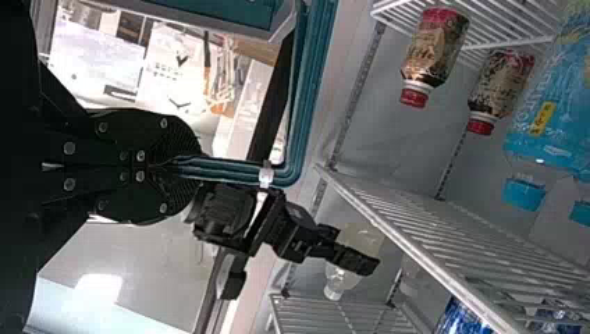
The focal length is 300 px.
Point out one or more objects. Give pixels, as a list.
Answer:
- basket handle (315,98)

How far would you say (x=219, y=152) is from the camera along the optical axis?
2.728 feet

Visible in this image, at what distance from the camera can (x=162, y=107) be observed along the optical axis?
84.8cm
